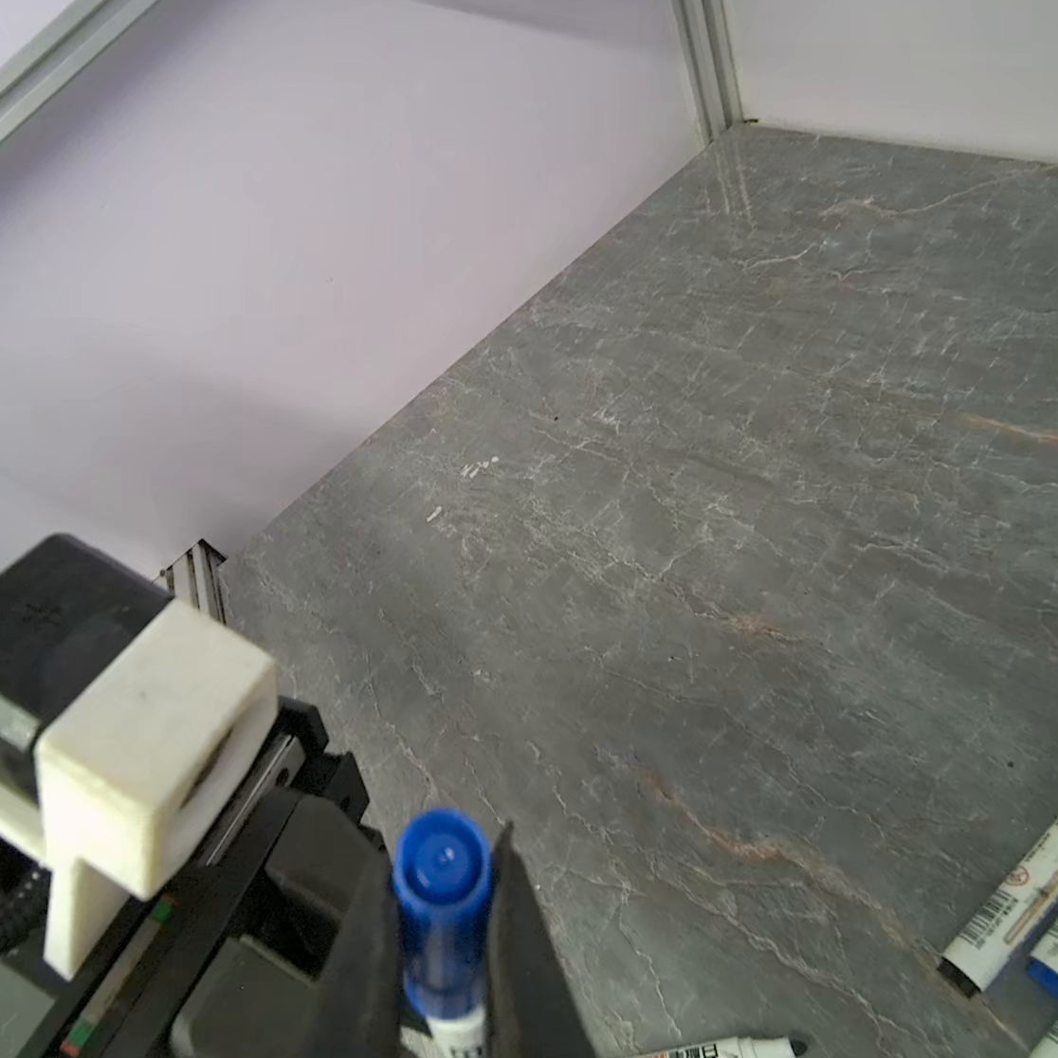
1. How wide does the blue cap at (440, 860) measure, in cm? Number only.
1.1
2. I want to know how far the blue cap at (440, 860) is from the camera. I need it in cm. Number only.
8.1
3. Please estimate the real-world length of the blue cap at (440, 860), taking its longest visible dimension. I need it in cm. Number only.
3.0
